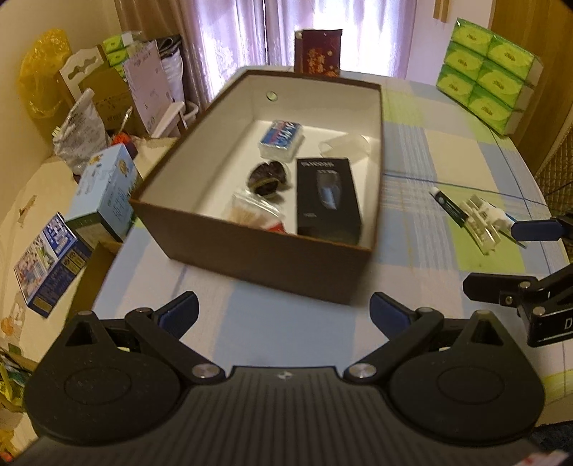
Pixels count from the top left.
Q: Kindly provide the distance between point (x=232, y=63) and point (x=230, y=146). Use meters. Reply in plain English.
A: Around 1.342 m.
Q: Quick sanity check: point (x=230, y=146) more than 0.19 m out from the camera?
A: Yep
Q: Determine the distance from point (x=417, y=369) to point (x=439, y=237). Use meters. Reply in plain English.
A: Approximately 0.348 m.
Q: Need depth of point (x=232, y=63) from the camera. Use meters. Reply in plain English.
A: Around 1.424 m.
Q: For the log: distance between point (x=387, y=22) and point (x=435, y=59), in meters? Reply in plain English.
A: roughly 0.450 m
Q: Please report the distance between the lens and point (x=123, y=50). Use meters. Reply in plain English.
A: I'd estimate 0.938 m.
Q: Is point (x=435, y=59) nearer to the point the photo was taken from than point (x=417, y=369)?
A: Nope
